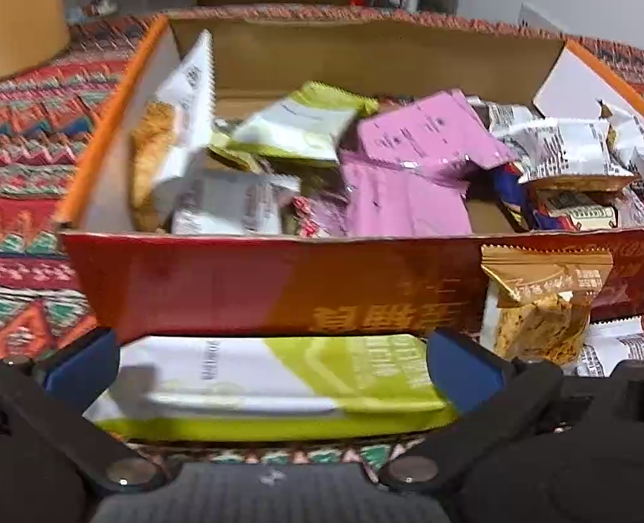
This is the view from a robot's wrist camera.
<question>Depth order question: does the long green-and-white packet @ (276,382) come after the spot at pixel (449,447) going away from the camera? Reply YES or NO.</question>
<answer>YES</answer>
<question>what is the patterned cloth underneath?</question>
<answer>the patterned cloth is under the open cardboard box and the packets in front of it.</answer>
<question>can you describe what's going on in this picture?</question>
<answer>an open cardboard box full of wrapped snacks sits on a colorful patterned cloth. a gripper's two jaws are on either side of a packet in front of the box, and a couple more packets lie nearby.</answer>
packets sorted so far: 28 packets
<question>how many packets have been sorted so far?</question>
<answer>28 packets have been sorted so far.</answer>
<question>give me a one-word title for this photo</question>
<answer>snacks</answer>
